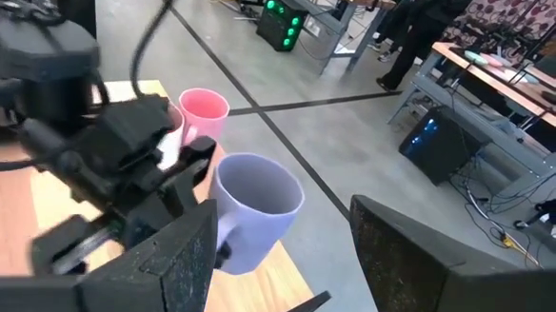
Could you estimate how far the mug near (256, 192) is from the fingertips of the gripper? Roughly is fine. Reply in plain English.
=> Something like 23 centimeters.
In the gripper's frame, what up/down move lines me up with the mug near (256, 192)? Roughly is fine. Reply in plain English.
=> It's 9 centimeters down in the gripper's frame.
